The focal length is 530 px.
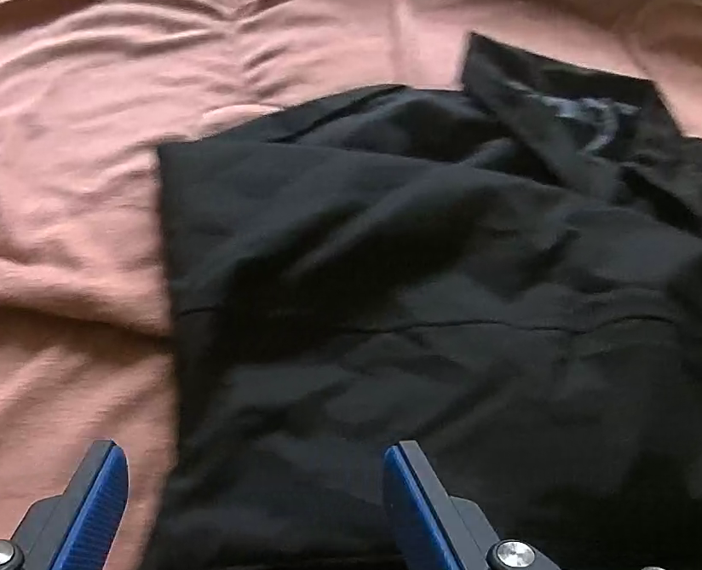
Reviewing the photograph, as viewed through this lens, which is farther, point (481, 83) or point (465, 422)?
point (481, 83)

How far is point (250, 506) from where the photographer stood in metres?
0.137

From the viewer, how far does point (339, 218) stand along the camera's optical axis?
20.5 centimetres

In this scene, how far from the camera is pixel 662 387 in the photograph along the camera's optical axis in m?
0.176

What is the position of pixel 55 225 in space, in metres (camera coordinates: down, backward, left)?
(-0.030, -0.217, 0.137)

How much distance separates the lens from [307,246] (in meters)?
0.195

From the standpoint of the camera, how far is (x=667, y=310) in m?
0.199

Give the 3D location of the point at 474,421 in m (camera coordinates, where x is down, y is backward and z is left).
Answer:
(0.043, -0.162, -0.041)

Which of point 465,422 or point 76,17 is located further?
point 76,17

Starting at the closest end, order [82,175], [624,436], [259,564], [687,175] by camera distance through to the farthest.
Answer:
[259,564] < [624,436] < [82,175] < [687,175]

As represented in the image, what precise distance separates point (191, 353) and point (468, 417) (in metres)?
0.095

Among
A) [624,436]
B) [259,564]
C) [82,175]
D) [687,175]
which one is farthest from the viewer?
[687,175]

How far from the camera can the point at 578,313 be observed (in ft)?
0.649

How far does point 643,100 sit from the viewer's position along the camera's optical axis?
339 mm

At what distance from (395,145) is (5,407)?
0.695ft

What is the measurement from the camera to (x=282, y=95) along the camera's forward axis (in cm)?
30.0

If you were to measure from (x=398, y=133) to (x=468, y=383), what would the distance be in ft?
0.458

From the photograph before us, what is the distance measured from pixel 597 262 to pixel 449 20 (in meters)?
0.269

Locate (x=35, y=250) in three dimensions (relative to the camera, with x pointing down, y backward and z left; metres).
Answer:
(-0.017, -0.204, 0.141)

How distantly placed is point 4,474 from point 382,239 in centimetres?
16.8

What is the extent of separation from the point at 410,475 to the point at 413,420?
6.4cm

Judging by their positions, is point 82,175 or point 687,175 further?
point 687,175

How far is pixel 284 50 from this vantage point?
0.329 m
